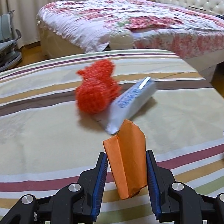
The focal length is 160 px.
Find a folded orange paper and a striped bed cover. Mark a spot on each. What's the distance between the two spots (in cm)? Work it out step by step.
Folded orange paper: pixel (128, 158), depth: about 10.6 cm
Striped bed cover: pixel (6, 150), depth: about 16.1 cm
Offset across the image: about 15.7 cm
Depth offset = 16.1 - 10.6 = 5.5 cm
Distance = sqrt(offset across the image^2 + depth offset^2) = sqrt(15.7^2 + 5.5^2) = 16.6 cm
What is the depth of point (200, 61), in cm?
105.4
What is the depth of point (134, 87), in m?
0.217
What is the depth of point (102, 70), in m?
0.193
